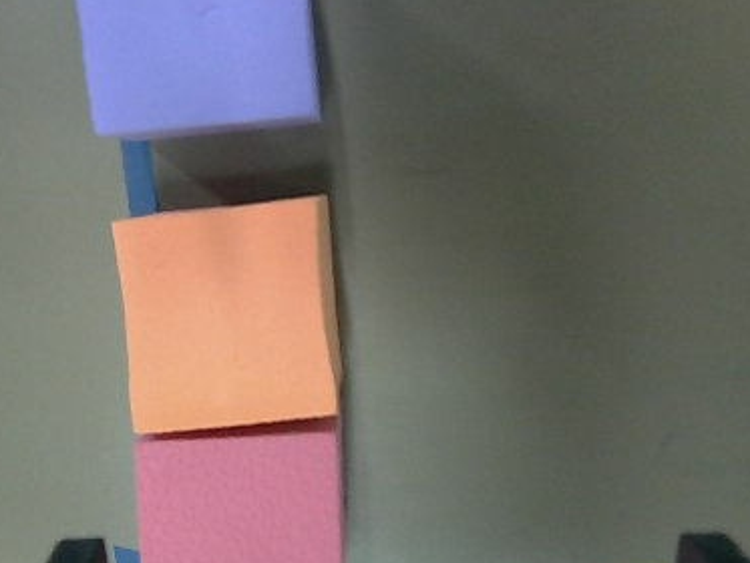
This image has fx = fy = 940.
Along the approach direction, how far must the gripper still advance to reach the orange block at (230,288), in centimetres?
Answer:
11.4
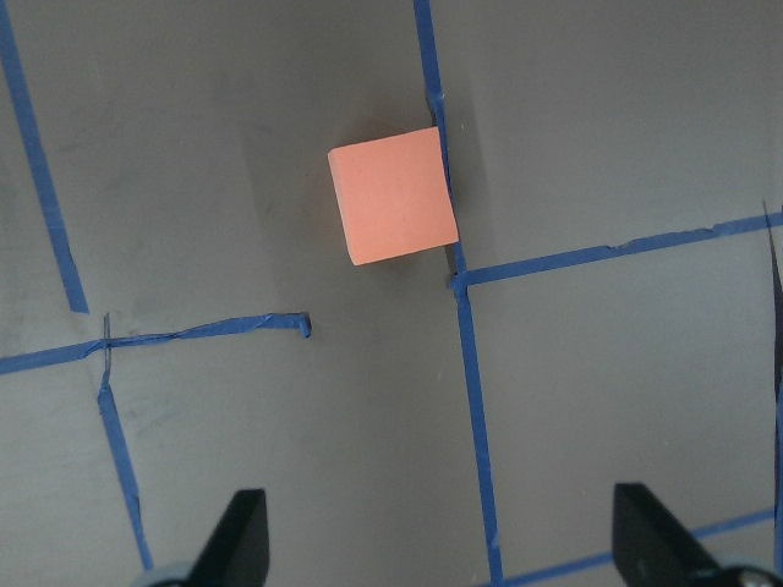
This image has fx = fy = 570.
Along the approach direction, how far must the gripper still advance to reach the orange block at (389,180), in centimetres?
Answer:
15.1
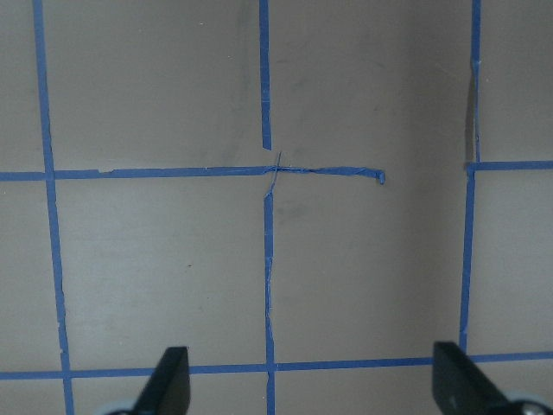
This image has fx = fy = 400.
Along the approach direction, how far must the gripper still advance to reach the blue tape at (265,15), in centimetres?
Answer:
30.0
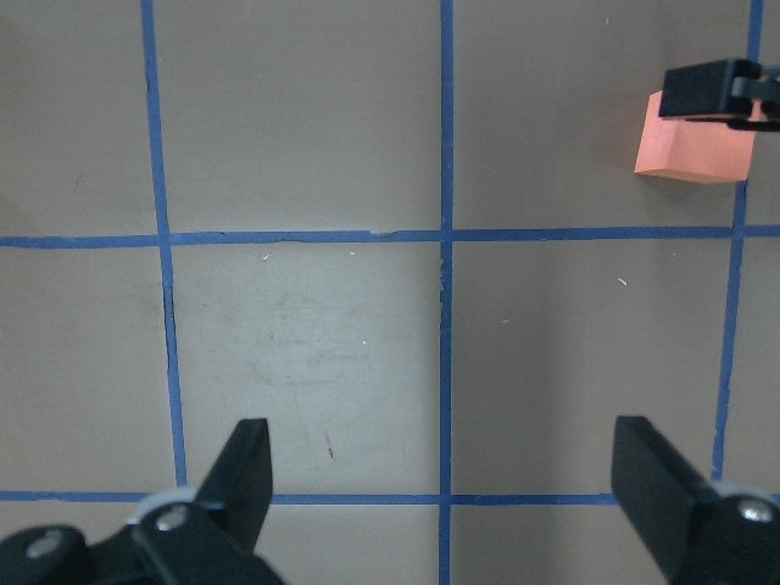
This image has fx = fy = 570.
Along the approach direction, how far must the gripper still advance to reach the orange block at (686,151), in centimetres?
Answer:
27.3
